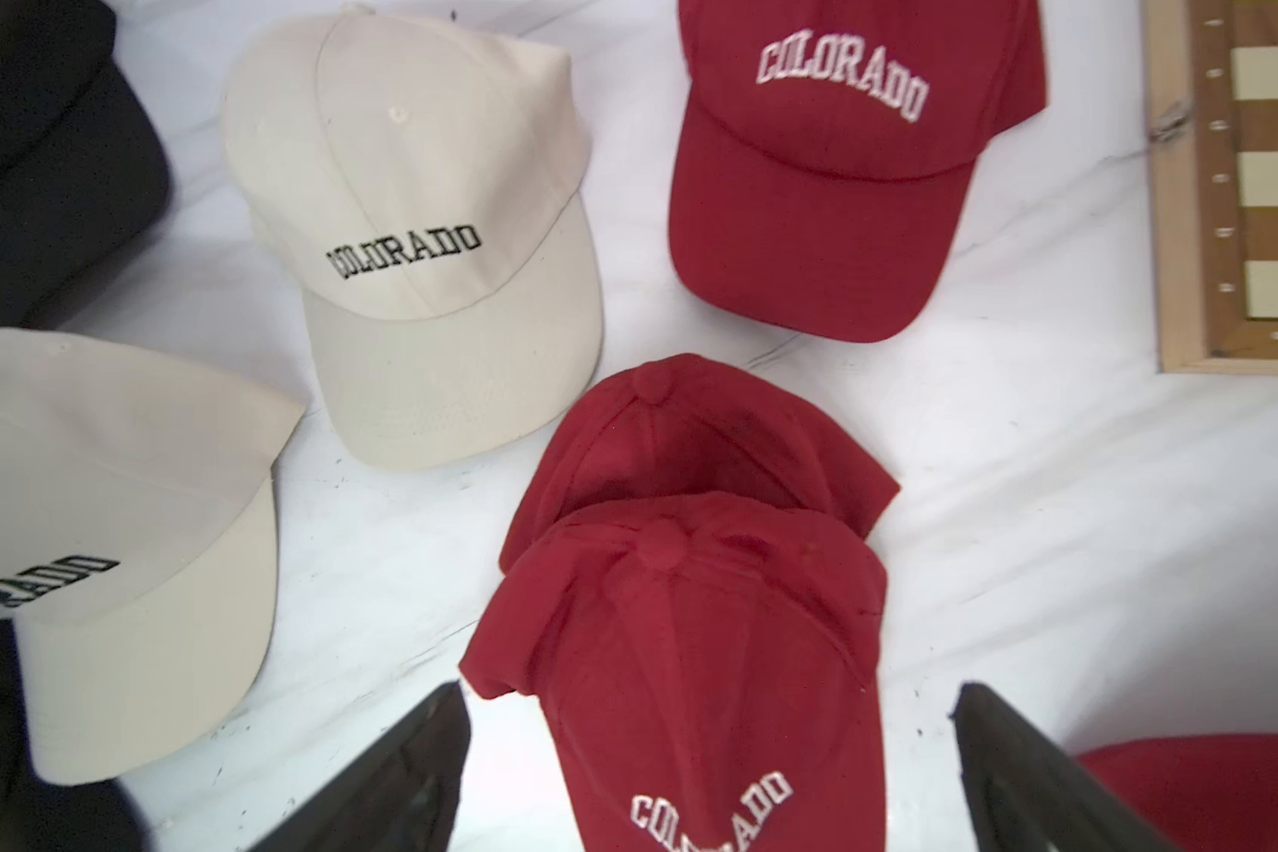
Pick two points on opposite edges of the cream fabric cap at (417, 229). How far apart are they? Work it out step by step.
True size ≈ 15.9 cm
Edges: (282, 261), (576, 193)
Size in the image = sqrt((576 - 282)^2 + (261 - 193)^2) = 302 px
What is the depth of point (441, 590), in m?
0.288
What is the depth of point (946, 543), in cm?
27.1
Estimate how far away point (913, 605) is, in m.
0.269
